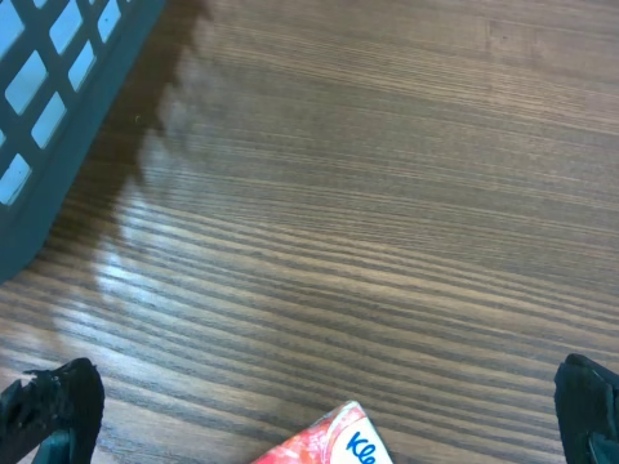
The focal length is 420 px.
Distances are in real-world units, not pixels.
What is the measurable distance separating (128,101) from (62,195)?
0.078 m

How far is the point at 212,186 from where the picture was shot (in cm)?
24.7

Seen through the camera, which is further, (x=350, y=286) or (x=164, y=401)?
(x=350, y=286)

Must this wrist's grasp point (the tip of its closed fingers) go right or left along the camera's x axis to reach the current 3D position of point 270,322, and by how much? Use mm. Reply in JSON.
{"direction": "left", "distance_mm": 25}

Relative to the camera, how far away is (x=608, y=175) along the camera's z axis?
258 millimetres

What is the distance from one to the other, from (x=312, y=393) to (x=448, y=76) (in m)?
0.236

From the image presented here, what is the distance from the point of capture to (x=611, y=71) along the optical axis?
0.306 metres

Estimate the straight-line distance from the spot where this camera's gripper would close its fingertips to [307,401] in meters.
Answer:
0.109

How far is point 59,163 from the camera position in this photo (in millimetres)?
223

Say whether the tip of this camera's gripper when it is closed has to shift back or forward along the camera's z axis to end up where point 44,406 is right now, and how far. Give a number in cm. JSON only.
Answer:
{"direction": "back", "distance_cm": 2.0}

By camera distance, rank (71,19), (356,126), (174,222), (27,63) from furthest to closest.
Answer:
(356,126) > (174,222) > (71,19) > (27,63)

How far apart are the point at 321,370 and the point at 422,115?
179 millimetres

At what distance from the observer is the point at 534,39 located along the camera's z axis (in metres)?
0.321

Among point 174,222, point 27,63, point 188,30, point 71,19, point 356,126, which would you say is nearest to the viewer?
point 27,63

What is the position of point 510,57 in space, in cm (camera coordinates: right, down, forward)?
(15.4, -13.4, 30.9)

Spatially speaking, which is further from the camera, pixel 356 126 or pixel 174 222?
pixel 356 126

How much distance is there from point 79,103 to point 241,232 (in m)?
0.107

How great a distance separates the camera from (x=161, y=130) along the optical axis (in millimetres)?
266

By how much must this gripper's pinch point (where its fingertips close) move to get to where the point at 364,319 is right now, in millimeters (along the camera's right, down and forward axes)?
(22, 10, 117)

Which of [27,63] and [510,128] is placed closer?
[27,63]

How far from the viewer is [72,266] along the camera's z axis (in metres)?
0.223

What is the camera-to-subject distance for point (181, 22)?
31.4 centimetres

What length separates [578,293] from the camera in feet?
0.723

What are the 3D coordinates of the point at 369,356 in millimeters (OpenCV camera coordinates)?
(30, 61, 204)

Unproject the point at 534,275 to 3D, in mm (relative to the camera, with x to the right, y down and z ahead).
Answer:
(126, 24, 225)

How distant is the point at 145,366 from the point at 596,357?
0.225 metres

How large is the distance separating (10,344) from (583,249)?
0.998ft
